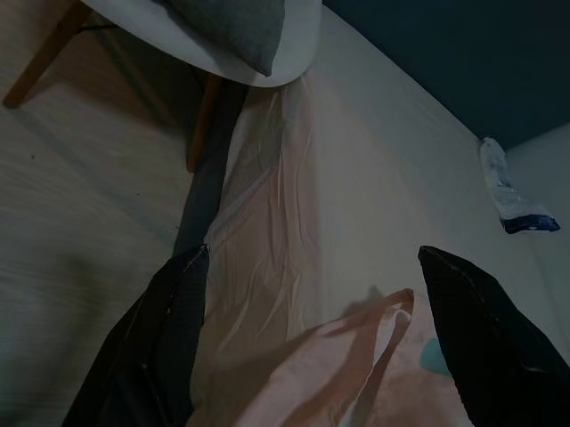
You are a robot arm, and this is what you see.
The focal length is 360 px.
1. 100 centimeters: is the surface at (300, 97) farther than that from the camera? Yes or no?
no
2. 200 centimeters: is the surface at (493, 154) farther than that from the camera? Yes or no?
no
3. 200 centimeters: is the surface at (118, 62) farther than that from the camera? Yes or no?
no
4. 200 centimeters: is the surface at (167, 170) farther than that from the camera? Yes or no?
no
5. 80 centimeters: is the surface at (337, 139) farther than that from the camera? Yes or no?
no
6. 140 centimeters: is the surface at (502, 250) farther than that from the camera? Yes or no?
no
